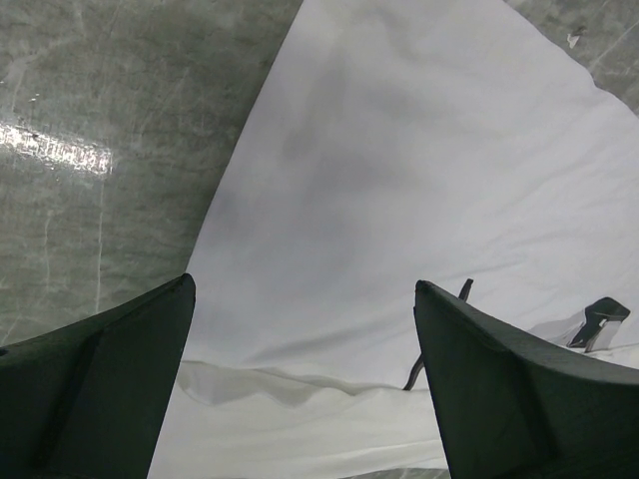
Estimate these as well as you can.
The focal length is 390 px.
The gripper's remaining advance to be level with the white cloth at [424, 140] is 11 centimeters.
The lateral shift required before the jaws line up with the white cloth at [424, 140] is 7 centimeters right.
